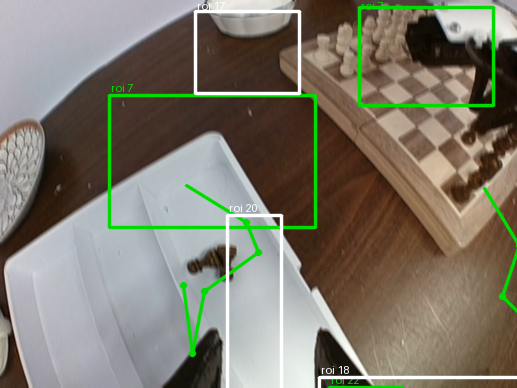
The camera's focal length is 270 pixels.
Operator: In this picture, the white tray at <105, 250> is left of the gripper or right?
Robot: left
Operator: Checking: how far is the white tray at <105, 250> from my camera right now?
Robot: around 22.7 centimeters
